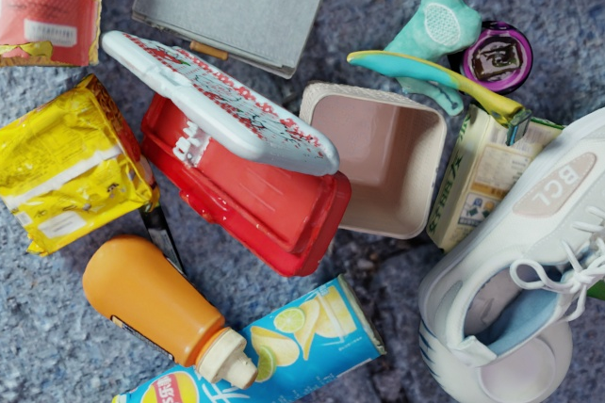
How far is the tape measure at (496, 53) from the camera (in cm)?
63.9
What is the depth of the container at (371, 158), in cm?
61.8
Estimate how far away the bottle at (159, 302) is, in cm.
64.7
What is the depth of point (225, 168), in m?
0.521
